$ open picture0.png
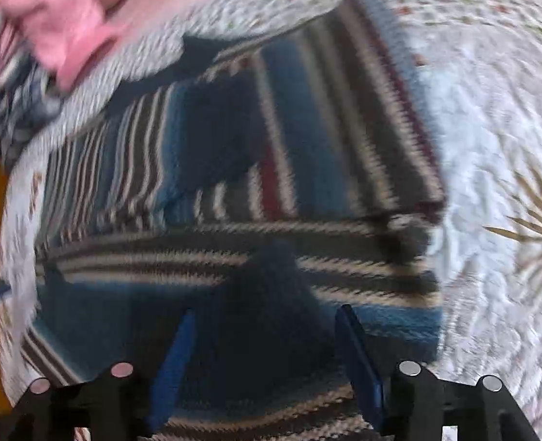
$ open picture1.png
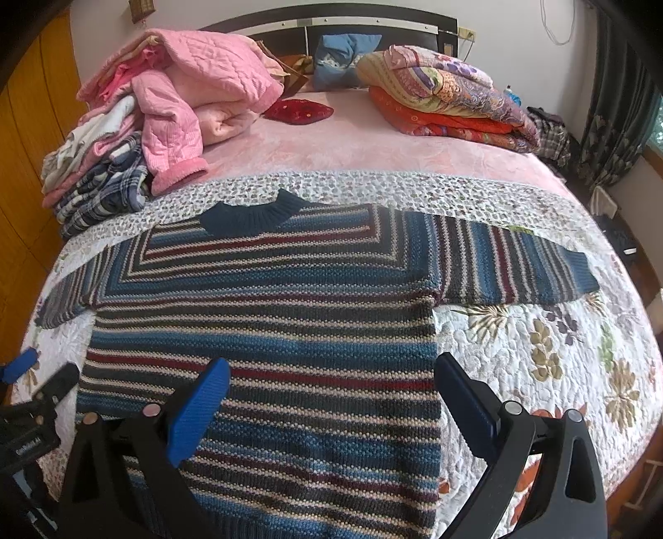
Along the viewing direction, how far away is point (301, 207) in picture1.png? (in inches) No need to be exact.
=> 16 in
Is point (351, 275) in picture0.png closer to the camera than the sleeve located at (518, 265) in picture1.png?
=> yes
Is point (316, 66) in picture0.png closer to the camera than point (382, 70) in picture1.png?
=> yes
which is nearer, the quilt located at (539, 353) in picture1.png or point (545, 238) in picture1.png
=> the quilt located at (539, 353) in picture1.png
